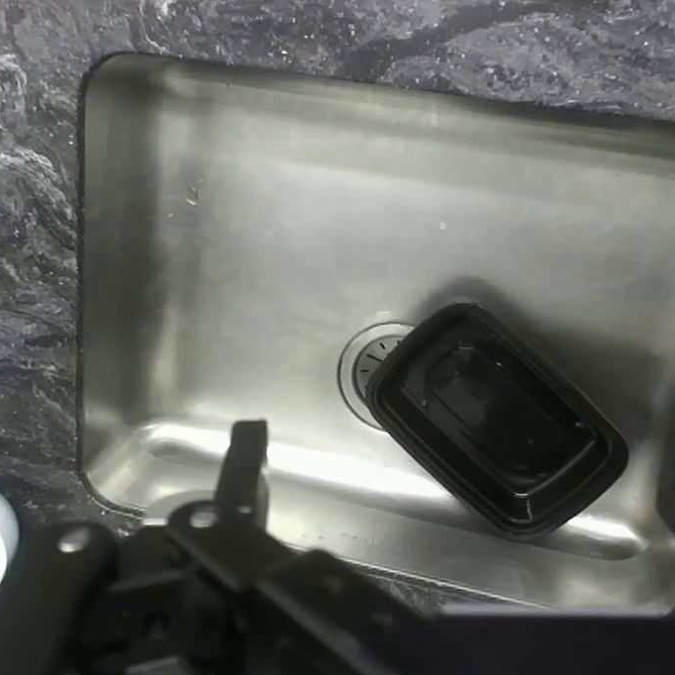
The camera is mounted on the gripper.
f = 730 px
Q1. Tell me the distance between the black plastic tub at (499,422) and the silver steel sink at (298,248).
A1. 25.6 cm

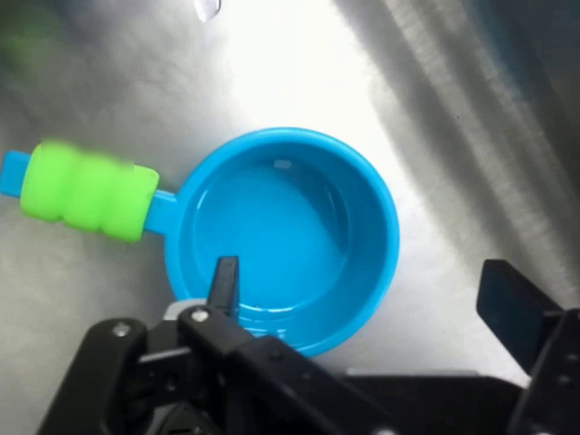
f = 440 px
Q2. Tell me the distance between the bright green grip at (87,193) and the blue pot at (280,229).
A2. 10.2 cm

